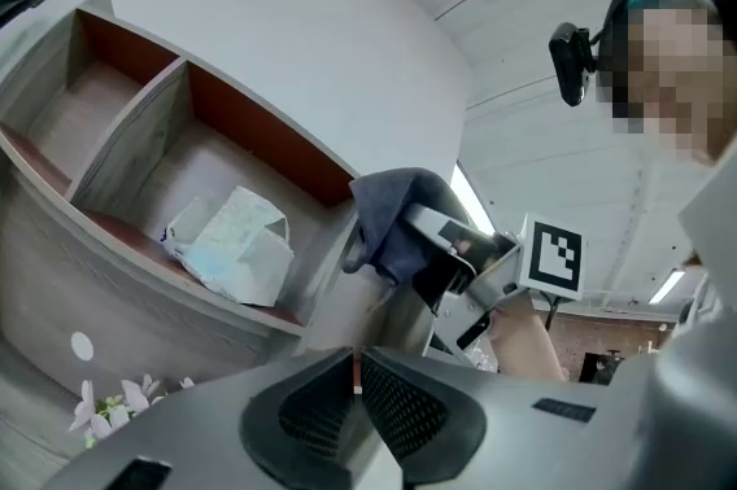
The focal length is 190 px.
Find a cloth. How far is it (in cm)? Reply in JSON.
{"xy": [396, 250], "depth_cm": 20.6}
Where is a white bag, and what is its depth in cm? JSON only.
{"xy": [229, 248], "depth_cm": 16.9}
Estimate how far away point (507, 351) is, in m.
0.15
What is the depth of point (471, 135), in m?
1.50
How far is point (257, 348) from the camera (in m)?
0.30
